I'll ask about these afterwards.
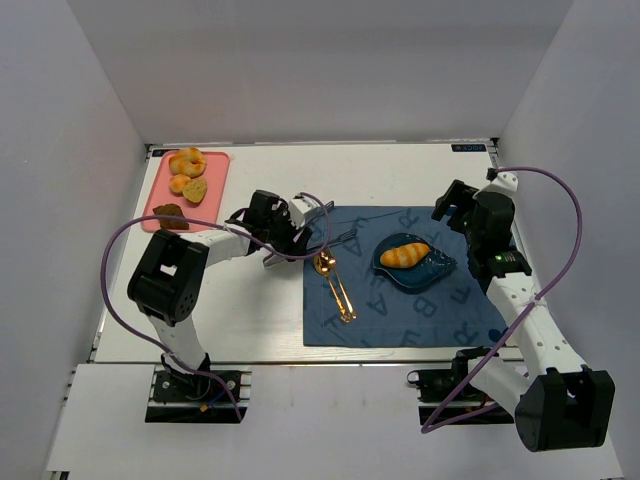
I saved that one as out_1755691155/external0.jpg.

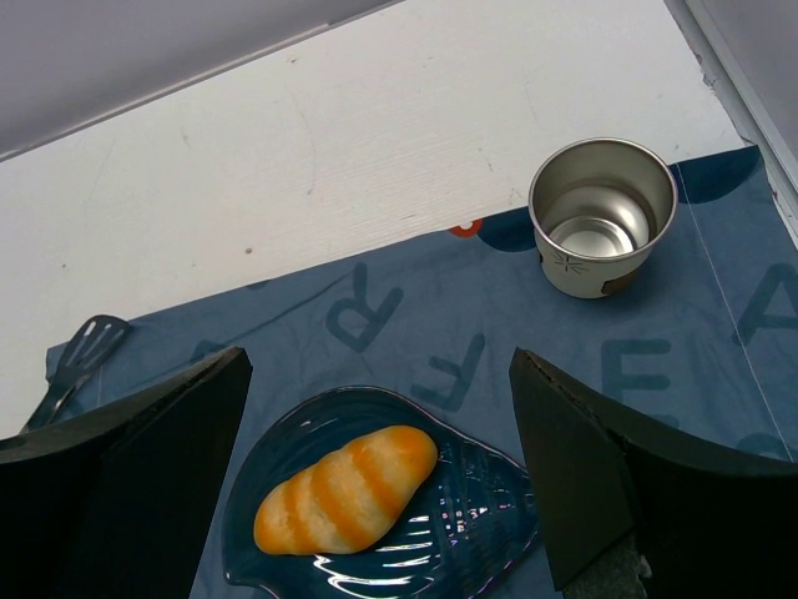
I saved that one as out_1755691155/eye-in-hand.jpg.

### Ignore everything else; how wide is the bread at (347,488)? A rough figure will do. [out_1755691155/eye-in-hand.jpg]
62 mm

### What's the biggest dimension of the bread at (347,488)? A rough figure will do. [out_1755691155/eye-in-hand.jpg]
130 mm

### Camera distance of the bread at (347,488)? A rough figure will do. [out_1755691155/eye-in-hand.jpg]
294 mm

